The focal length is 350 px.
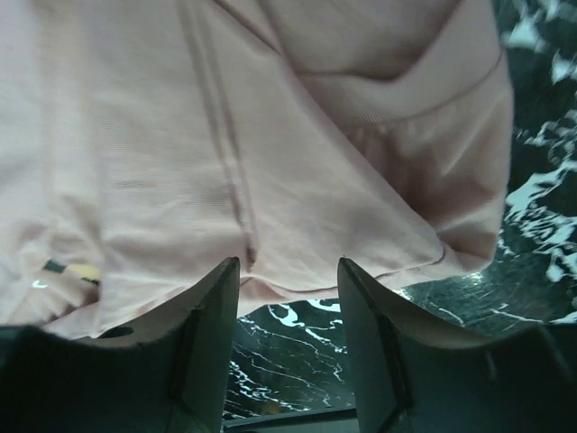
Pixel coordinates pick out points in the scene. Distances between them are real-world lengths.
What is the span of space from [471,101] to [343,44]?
0.048m

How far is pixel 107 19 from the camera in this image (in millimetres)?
119

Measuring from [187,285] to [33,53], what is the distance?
0.402 ft

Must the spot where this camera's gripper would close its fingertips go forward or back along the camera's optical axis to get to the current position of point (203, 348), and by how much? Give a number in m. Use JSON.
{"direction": "back", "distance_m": 0.059}

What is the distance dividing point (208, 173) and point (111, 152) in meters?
0.043

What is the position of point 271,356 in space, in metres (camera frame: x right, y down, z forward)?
(-0.019, 0.128, 0.331)

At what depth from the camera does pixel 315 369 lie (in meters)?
0.338

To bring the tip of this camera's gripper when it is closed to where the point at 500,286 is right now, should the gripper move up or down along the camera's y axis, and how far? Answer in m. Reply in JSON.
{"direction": "down", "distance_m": 0.020}

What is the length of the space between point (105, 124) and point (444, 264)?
15.4cm

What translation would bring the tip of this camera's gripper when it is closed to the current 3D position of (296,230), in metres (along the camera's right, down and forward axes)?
(0.004, -0.015, 0.013)

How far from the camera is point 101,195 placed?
0.545ft

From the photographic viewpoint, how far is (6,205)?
197 millimetres

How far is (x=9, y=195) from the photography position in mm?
191

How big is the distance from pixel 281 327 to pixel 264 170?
173 mm

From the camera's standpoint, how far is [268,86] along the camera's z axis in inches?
4.97

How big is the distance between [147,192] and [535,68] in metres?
0.160

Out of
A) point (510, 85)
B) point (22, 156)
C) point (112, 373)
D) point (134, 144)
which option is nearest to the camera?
point (112, 373)

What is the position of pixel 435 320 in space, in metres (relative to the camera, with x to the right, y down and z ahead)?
(0.035, 0.024, 0.085)

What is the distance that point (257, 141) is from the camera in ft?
0.467

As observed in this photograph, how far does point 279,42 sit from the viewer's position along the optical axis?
4.73 inches

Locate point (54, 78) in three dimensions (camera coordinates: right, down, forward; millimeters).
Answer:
(-95, -57, 139)

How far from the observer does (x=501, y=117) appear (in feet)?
0.392

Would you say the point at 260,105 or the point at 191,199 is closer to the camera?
the point at 260,105

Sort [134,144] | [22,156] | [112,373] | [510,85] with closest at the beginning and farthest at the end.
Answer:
[112,373], [510,85], [134,144], [22,156]

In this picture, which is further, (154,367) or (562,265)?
(562,265)

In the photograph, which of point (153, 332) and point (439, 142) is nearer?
point (153, 332)

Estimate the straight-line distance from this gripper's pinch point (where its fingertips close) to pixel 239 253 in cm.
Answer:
3.9
